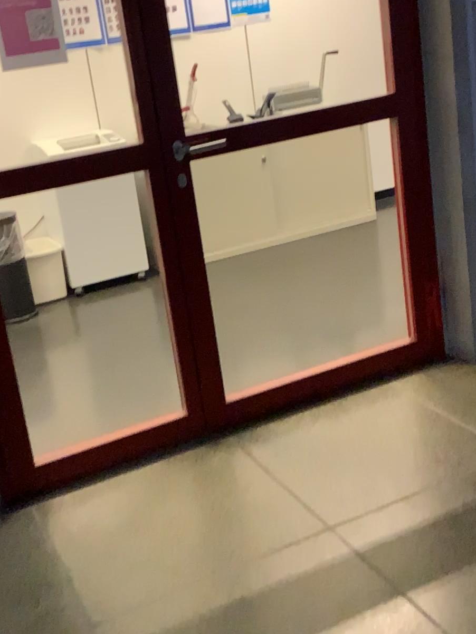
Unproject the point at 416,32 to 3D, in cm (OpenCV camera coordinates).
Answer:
(66, -105, 304)

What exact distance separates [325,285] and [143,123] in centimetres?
213

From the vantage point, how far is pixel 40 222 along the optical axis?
4.83 meters

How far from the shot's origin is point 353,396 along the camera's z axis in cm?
329

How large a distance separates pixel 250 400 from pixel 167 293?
1.78 feet

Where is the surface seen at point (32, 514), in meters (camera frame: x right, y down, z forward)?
(-0.67, 0.64, 2.76)

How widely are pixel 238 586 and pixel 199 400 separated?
848 mm

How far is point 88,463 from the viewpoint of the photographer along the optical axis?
2.93 m

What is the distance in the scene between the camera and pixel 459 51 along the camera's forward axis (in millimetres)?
3040

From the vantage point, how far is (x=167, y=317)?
2.90 metres

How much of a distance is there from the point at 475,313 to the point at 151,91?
1.60 metres

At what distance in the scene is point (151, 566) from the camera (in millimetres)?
2432

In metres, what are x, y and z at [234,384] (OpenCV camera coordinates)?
(-0.01, 0.27, 3.42)

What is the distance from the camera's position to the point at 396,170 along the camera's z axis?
10.7 feet

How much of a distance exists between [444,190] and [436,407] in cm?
82

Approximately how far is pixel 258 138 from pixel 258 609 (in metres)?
1.66

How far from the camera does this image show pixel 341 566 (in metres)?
2.32

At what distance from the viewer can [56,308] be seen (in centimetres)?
489
